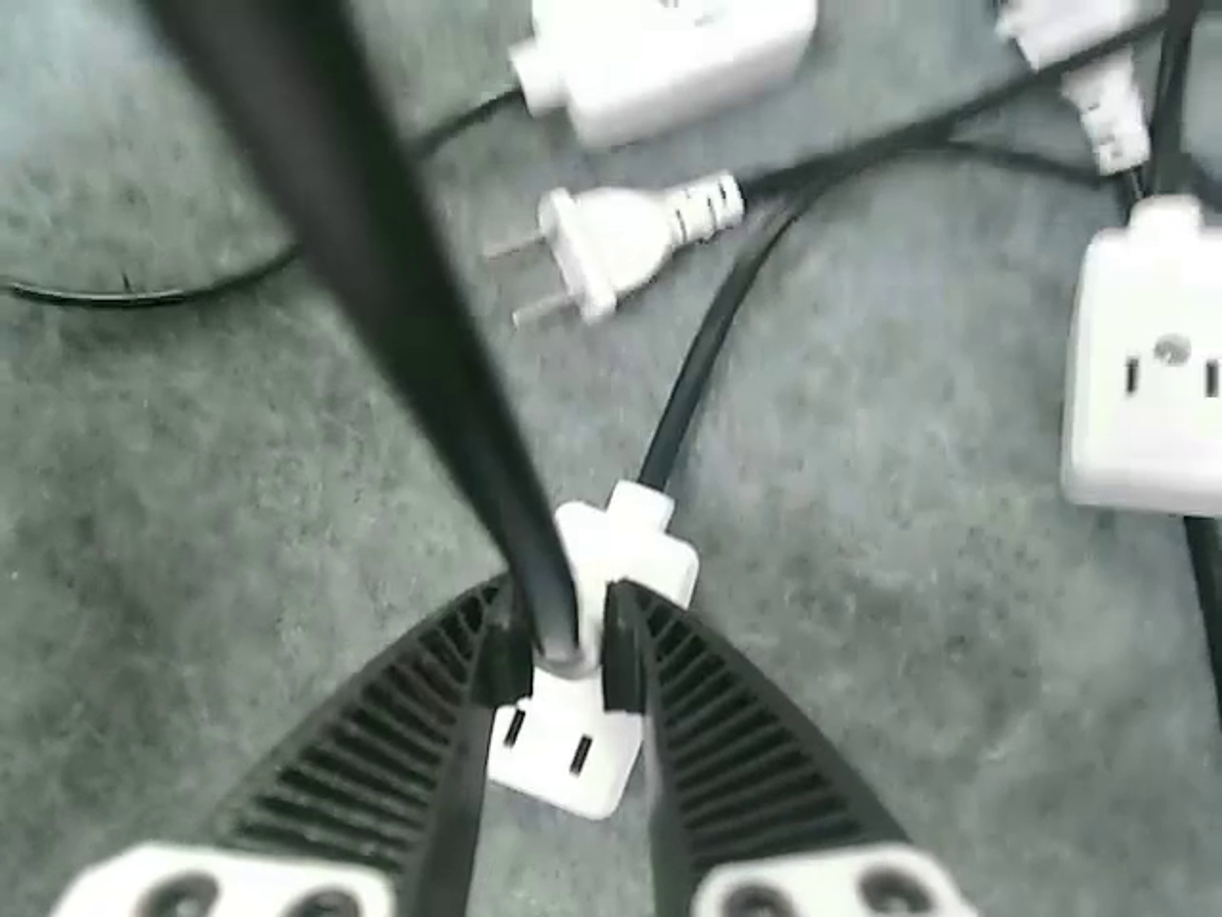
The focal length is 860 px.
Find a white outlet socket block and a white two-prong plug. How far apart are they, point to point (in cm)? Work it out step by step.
White outlet socket block: at (566, 753), depth ≈ 14.9 cm
White two-prong plug: at (608, 237), depth ≈ 15.6 cm
Difference in the image plane ≈ 9.1 cm
Depth difference = 15.6 - 14.9 = 0.7 cm
Straight-line distance = √(difference in the image plane² + depth difference²) = √(9.1² + 0.7²) = 9.1 cm
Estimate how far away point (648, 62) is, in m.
0.154
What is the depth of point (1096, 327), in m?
0.154
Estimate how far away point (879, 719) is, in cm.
16.0
